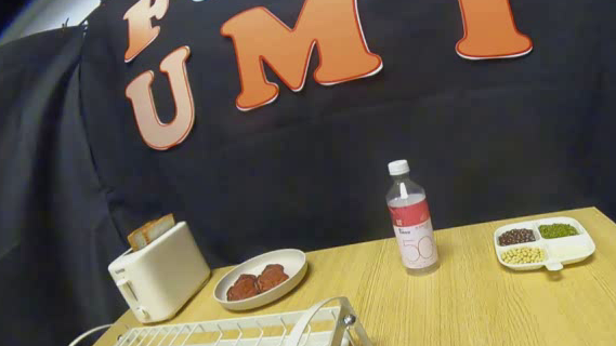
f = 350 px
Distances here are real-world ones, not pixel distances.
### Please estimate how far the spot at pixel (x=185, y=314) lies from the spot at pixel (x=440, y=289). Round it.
The 3D distance between the spot at pixel (x=185, y=314) and the spot at pixel (x=440, y=289) comes to 51cm.

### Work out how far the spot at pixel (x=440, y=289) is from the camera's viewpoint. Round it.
The camera's distance to the spot at pixel (x=440, y=289) comes out to 43cm.

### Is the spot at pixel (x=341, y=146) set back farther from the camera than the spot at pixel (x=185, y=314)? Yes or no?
yes

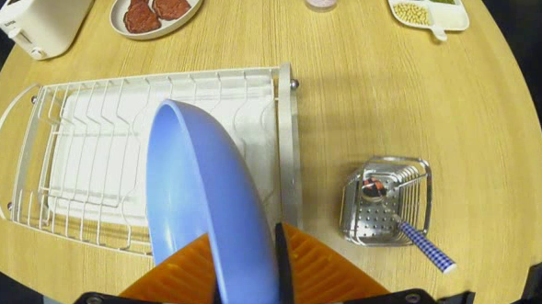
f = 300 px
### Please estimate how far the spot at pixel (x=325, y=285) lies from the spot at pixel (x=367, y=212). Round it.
The 3D distance between the spot at pixel (x=325, y=285) and the spot at pixel (x=367, y=212) comes to 25cm.

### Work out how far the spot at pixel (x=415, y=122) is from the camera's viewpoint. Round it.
The camera's distance to the spot at pixel (x=415, y=122) comes out to 38cm.

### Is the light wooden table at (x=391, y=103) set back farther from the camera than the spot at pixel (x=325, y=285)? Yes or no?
yes

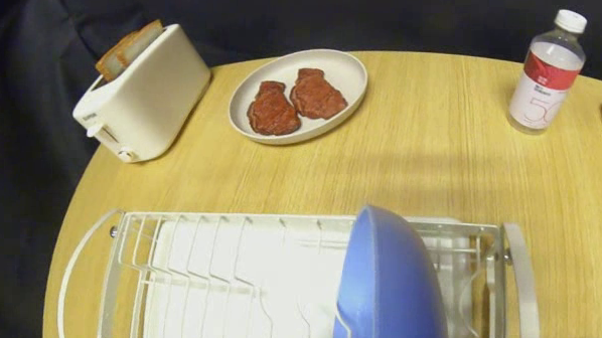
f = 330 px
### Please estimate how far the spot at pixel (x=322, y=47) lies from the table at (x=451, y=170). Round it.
The 3D distance between the spot at pixel (x=322, y=47) and the table at (x=451, y=170) comes to 41cm.

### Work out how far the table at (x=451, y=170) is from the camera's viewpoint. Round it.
The camera's distance to the table at (x=451, y=170) comes out to 33cm.

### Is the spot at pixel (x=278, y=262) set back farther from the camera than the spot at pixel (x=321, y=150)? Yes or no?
no

